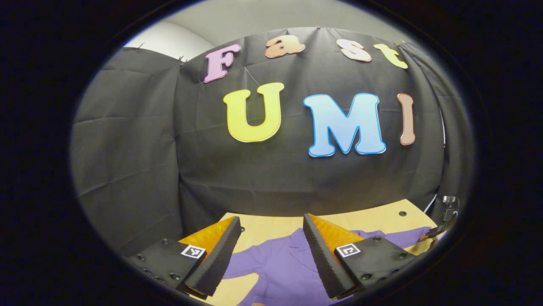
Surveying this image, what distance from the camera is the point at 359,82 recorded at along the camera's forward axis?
50.7cm

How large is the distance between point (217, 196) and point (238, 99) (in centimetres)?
73.0

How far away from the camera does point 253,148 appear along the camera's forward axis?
0.73m

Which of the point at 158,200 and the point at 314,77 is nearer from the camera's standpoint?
the point at 314,77

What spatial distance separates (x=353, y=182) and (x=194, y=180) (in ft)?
3.43

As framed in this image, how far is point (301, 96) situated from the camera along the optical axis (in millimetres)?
620

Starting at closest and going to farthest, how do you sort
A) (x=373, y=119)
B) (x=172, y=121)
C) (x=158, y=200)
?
(x=373, y=119) → (x=158, y=200) → (x=172, y=121)

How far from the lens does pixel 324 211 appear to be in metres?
0.66

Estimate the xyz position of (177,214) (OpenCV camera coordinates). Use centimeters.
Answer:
(-76.9, 54.1, 82.0)

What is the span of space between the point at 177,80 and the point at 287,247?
5.201 ft

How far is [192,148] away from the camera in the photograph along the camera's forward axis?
2.836 feet

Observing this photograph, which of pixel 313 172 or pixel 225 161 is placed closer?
pixel 313 172

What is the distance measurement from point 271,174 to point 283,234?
35.8 centimetres

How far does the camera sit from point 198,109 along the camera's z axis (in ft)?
2.68

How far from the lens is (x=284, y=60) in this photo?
629 mm

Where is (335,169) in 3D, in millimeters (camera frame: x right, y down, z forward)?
(316, 75, 604)

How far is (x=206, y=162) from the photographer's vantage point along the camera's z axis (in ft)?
2.75
